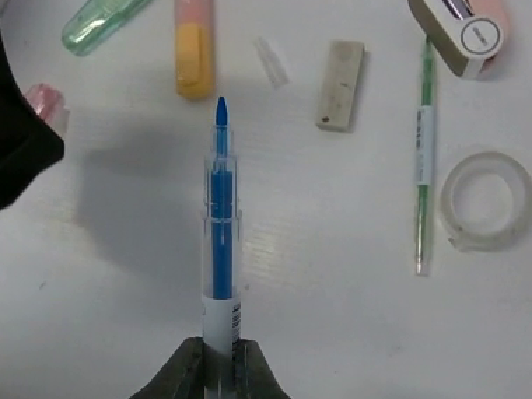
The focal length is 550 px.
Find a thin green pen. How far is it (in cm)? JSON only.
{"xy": [427, 105], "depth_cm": 33.1}
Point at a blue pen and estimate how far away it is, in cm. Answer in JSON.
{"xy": [221, 206], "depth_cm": 13.0}
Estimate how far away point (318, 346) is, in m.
0.34
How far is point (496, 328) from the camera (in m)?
0.32
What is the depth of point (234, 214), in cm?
13.2
